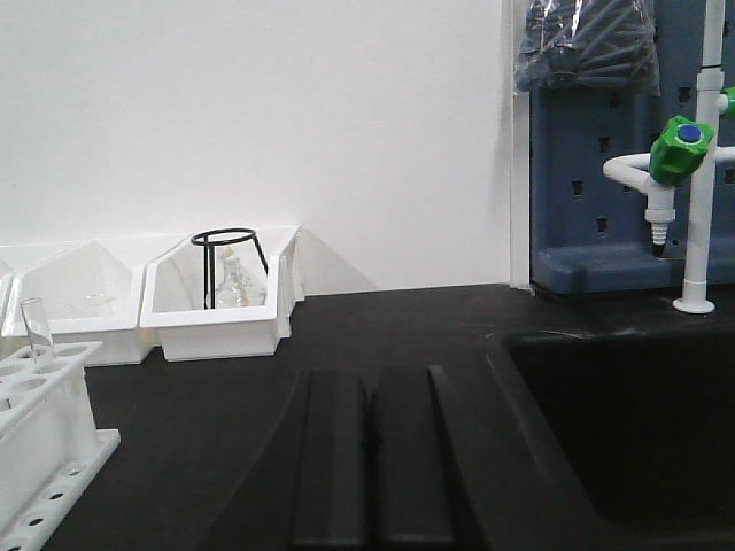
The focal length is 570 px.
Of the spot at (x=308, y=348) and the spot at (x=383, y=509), the spot at (x=308, y=348) is lower.
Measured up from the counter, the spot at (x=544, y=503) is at 23 cm.
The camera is 28 cm above the counter.
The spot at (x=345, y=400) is 23 cm above the counter.
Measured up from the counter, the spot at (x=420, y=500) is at 23 cm.
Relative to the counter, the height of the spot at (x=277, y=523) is 23 cm.
